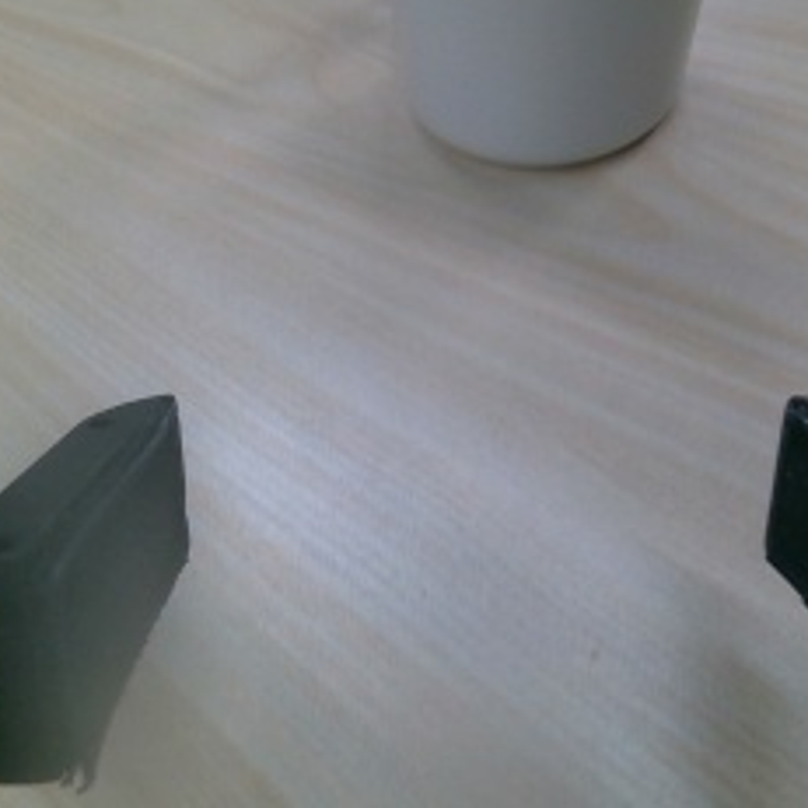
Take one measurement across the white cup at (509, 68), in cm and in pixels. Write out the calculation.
Real span ≈ 6.4 cm
Edge pixels: (404, 68), (683, 68)
Span in the image = 683 - 404 = 279 px
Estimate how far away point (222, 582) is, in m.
0.137
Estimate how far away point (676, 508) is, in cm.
13.3
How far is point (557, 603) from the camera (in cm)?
12.7
